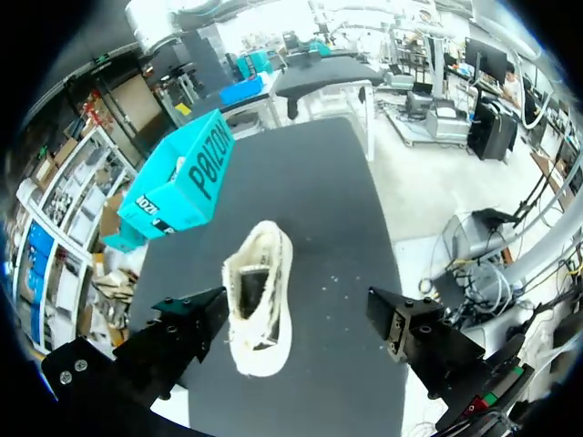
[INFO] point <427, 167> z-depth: 127.3 cm
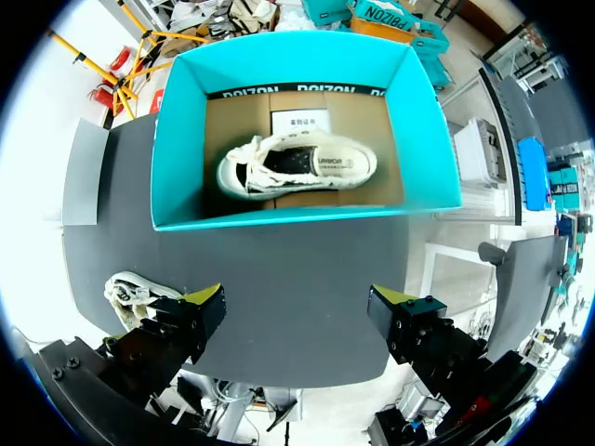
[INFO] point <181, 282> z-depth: 34.7 cm
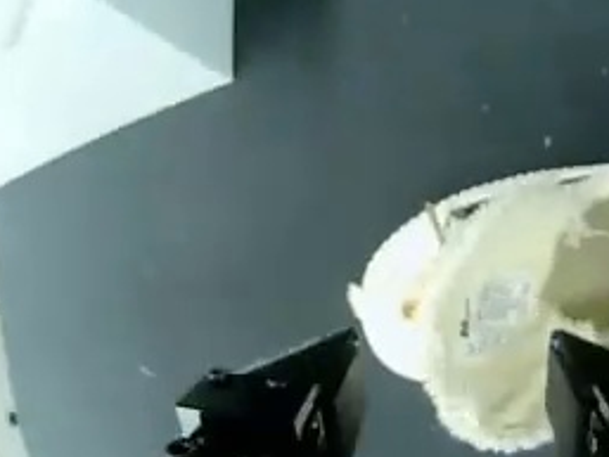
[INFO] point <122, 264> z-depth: 39.1 cm
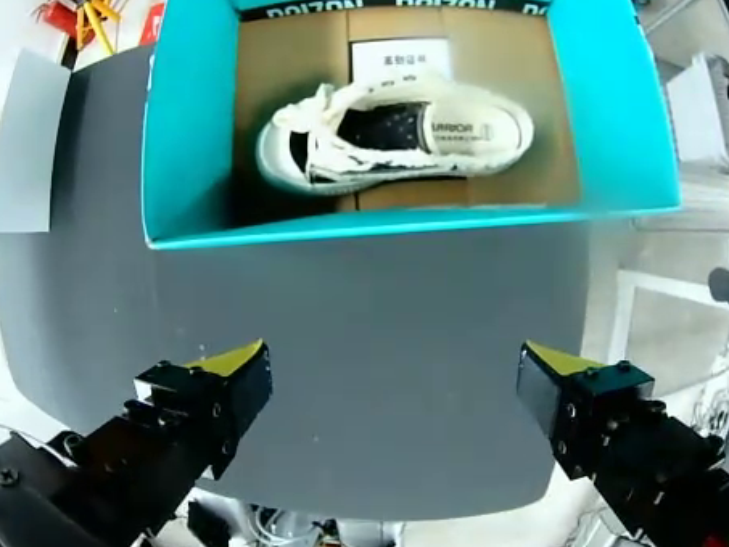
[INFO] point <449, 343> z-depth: 35.6 cm
